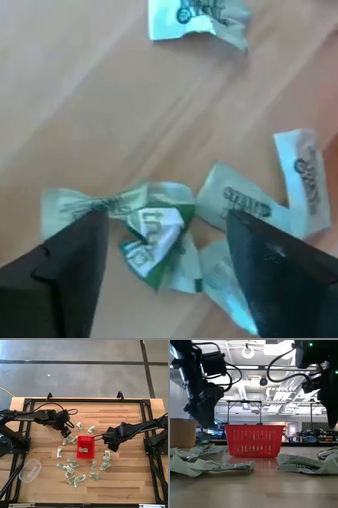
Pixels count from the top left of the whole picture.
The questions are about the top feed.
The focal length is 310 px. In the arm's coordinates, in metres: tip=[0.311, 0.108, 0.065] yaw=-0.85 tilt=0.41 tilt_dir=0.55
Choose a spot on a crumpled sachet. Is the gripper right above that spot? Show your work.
Crumpled sachet: at (157, 235)
Spot straight below the gripper: (158, 214)
Gap right in the image: about -0.001 m
Gap up in the image: about -0.011 m
Image right, in the arm's axes = (cos(yaw), sin(yaw)) = (cos(-0.85), sin(-0.85)) = (0.660, -0.751)
Image up, in the arm's axes = (-sin(yaw), cos(yaw)) = (0.751, 0.660)
Move = gap right * image right + gap up * image up = -0.001 * (0.660, -0.751) + (-0.011) * (0.751, 0.660) = (-0.009, -0.007) m
New position = tip + move = (0.311, 0.108) + (-0.009, -0.007) = (0.302, 0.101) m
Length of the move = sqrt((-0.009)^2 + (-0.007)^2) = 0.011 m
Lined up (within 0.02 m)? 0.011 < 0.02, so yes
